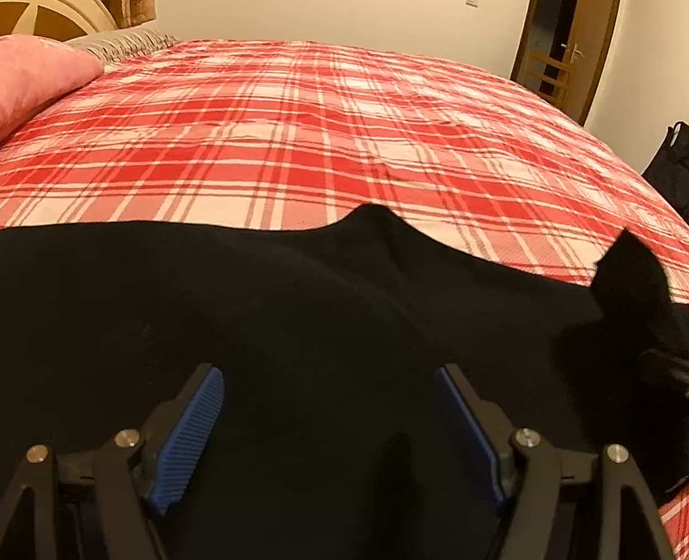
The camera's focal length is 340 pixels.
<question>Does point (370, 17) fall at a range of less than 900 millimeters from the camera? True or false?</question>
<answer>false</answer>
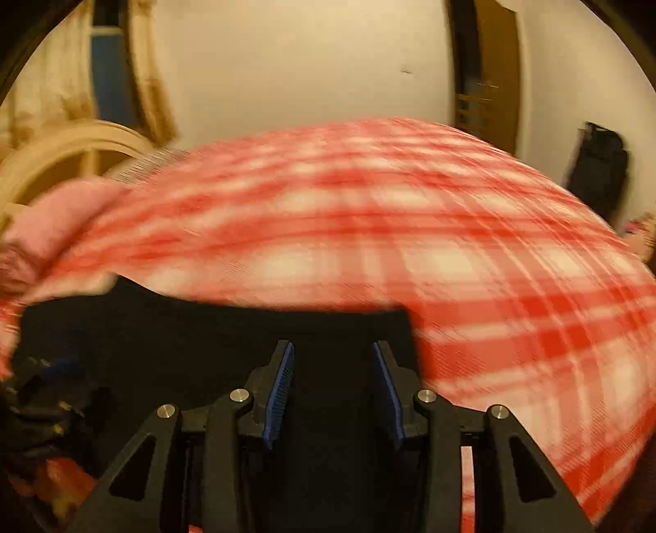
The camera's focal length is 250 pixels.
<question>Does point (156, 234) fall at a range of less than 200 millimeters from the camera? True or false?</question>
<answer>false</answer>
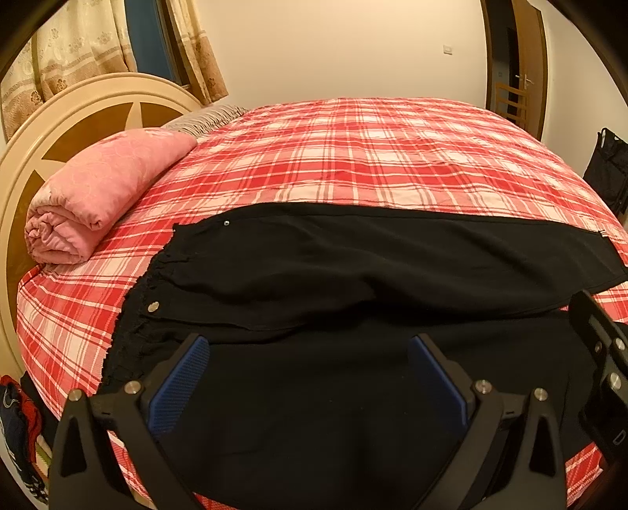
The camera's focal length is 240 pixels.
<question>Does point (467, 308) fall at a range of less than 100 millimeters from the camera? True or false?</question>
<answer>false</answer>
